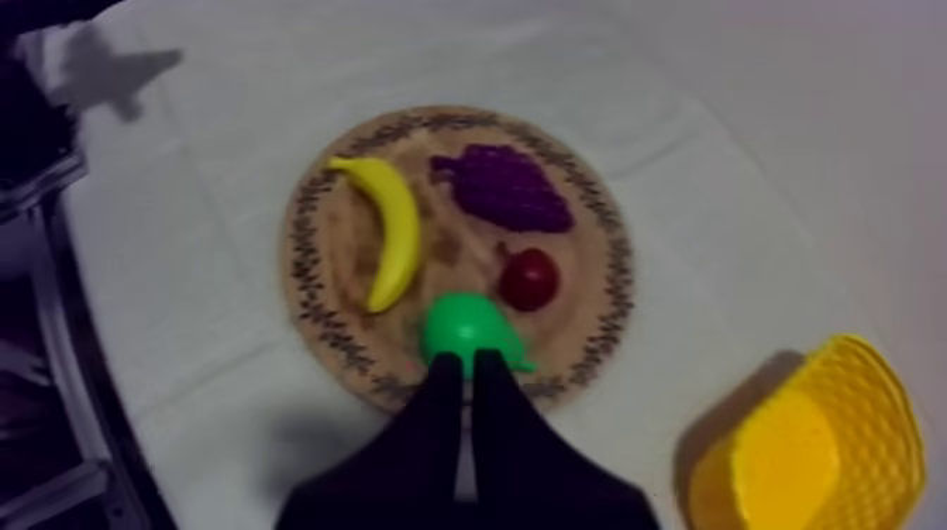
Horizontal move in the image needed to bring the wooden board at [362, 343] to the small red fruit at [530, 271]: right.
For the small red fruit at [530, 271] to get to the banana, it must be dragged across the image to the left.
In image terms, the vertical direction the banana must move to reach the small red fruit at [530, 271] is down.
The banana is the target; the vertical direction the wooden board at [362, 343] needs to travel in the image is up.
